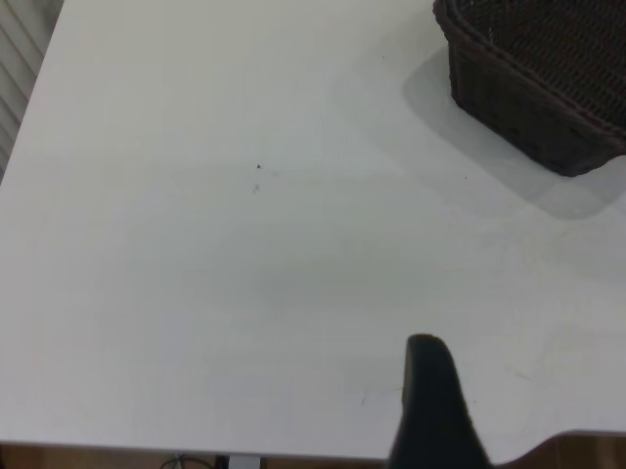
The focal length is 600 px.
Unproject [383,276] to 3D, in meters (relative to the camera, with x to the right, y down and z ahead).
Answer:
(0.049, 0.026, 0.458)

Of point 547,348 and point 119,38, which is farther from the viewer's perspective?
point 119,38

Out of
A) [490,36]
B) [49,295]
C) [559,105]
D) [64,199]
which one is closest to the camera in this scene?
[559,105]

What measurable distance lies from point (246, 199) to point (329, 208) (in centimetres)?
6.8

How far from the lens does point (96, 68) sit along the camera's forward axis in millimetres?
563

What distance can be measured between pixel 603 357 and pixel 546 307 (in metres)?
0.05

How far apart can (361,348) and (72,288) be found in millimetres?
224

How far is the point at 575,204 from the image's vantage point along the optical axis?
19.02 inches

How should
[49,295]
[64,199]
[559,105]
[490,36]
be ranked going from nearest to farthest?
[559,105]
[49,295]
[64,199]
[490,36]

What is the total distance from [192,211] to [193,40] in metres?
0.19

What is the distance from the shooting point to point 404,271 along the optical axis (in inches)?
18.09

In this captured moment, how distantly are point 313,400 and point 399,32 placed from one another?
1.176 feet

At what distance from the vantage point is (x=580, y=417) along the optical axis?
0.41 metres

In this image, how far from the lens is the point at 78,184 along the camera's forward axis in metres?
0.51

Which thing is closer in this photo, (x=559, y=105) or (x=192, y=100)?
(x=559, y=105)

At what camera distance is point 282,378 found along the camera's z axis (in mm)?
424

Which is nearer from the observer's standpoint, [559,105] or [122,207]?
[559,105]

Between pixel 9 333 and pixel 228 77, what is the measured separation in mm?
285

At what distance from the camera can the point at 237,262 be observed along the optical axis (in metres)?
0.47

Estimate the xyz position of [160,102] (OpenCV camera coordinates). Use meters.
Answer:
(-0.143, -0.126, 0.544)

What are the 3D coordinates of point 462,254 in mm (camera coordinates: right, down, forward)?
(110, 10, 465)

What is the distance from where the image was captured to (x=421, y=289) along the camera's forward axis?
1.483ft

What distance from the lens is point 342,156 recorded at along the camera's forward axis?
0.51 metres
